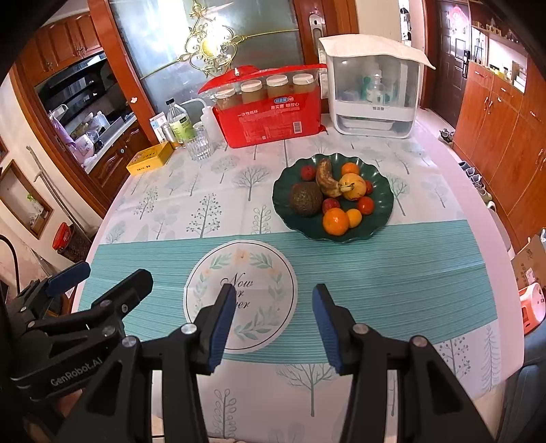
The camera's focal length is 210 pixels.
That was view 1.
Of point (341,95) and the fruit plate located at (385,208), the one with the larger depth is point (341,95).
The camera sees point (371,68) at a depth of 363 millimeters.
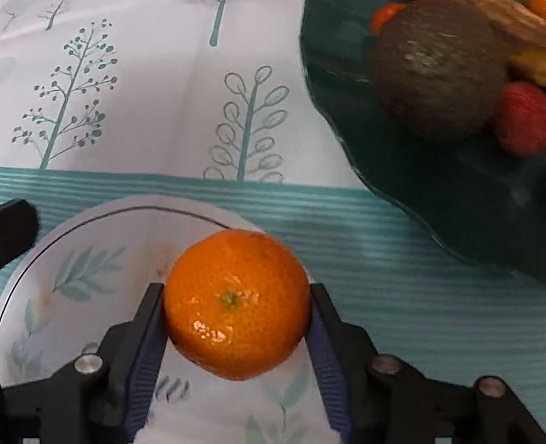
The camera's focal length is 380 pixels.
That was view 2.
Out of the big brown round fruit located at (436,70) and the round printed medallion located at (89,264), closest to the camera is the big brown round fruit.
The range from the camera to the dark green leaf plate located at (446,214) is 136 millimeters.
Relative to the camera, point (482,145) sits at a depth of 157 millimeters.
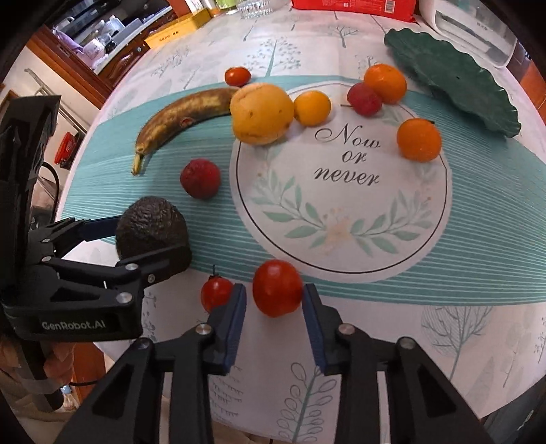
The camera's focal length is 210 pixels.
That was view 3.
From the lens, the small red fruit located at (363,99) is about 142 millimeters away.
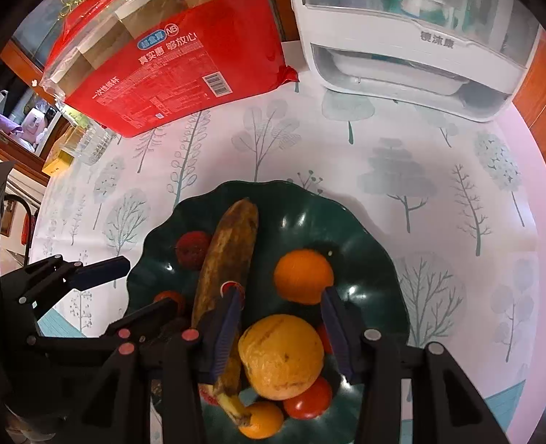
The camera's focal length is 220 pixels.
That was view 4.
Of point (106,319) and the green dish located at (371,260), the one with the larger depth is point (106,319).
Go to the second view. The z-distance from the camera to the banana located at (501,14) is 133 millimeters.
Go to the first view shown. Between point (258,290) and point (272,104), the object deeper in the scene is point (272,104).
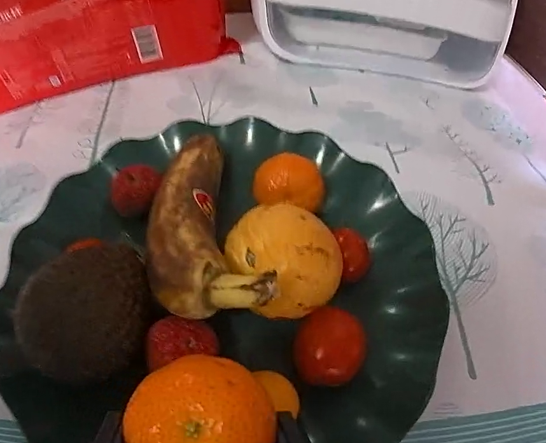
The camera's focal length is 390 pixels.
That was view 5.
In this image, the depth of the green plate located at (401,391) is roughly 155 millimeters.
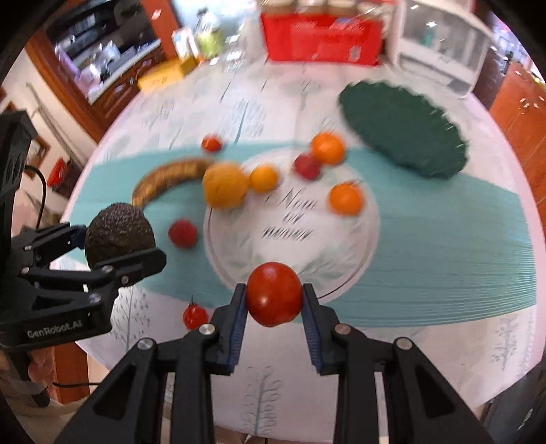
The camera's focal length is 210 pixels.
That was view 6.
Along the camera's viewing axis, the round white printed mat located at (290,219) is 234 millimeters out.
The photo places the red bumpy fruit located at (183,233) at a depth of 218 millimeters.
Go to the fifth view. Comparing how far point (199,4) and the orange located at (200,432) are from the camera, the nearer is the orange located at (200,432).
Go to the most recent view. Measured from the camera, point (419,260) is 196 millimeters away.
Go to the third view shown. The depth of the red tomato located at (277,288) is 121 millimeters.
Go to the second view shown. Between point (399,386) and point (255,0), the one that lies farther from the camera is point (255,0).
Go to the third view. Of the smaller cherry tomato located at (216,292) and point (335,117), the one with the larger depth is point (335,117).
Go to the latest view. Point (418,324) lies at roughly 172 millimeters from the camera.
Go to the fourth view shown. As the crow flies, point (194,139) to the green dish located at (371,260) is 237 millimeters.
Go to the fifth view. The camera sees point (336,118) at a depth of 313 millimeters.
